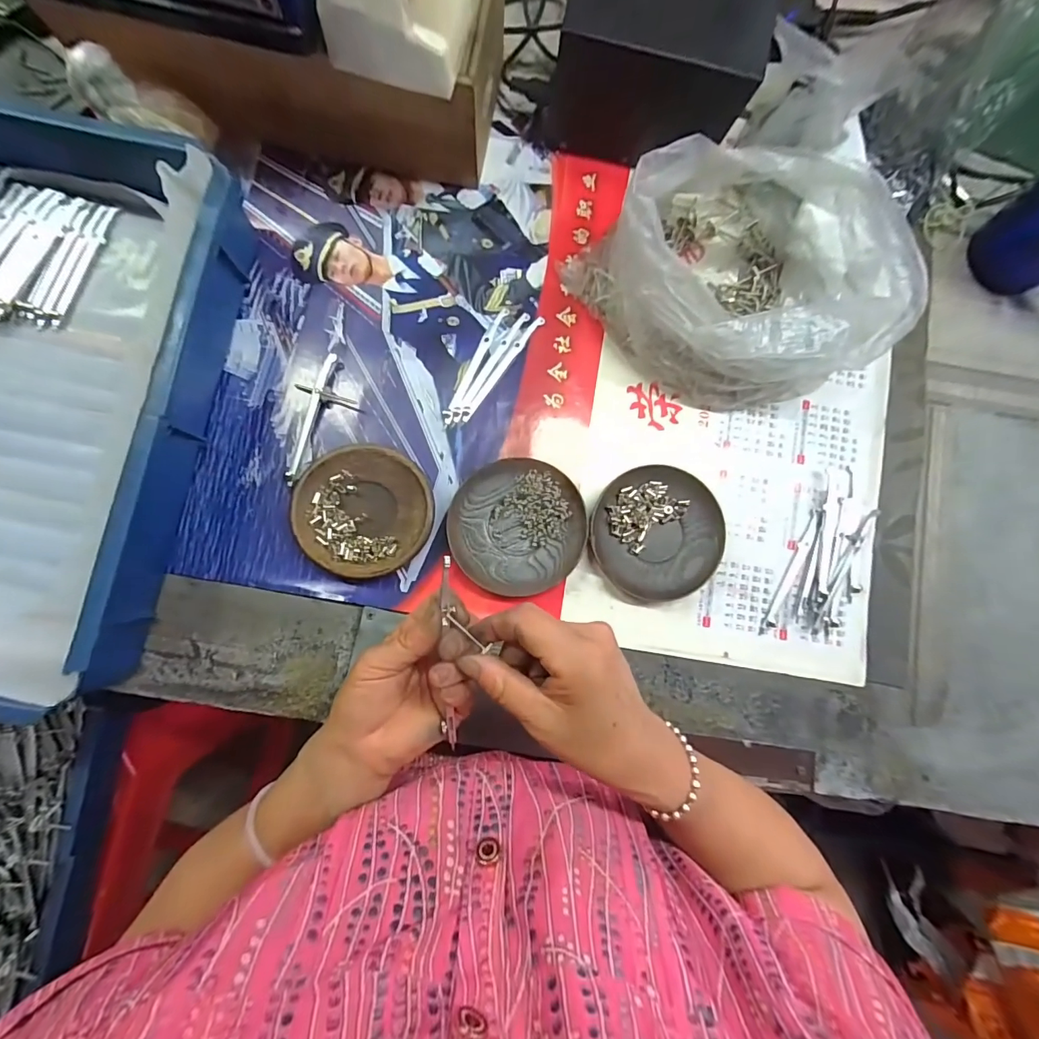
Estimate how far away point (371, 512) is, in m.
0.379
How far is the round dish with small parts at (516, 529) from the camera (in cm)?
39.6
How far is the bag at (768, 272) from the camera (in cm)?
38.2
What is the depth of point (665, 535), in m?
0.395
